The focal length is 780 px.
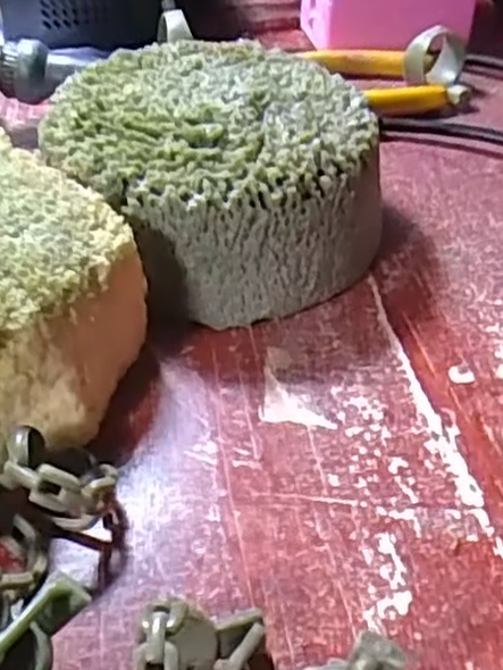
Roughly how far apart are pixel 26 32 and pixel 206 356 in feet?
0.707

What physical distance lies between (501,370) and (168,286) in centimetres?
9.6

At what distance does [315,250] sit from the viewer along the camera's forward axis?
229 millimetres

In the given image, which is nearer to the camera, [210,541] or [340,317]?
[210,541]

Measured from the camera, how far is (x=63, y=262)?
0.619 ft

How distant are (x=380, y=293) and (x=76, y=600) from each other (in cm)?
14.1

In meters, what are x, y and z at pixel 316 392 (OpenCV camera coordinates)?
(0.017, 0.016, 0.215)

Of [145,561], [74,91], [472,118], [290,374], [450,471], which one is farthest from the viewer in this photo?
[472,118]

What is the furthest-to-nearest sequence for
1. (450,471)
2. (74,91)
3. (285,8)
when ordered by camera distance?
(285,8) → (74,91) → (450,471)

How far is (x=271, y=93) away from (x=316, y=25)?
0.144 m

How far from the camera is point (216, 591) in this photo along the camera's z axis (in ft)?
0.550

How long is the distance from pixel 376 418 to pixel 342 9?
0.219 m

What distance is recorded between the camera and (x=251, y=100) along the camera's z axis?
24.0cm

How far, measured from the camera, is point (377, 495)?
18.8 centimetres

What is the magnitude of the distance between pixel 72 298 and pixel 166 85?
3.68 inches

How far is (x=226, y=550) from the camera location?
17.5 centimetres

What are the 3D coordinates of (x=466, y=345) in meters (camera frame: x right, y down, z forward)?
(0.062, 0.003, 0.230)

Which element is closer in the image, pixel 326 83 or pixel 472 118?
pixel 326 83

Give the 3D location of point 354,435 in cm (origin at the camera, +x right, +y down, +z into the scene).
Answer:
(2.7, 2.6, 20.3)

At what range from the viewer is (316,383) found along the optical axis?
0.218 m

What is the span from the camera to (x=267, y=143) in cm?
22.3

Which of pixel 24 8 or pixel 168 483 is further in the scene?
pixel 24 8

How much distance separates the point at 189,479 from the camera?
19.0cm
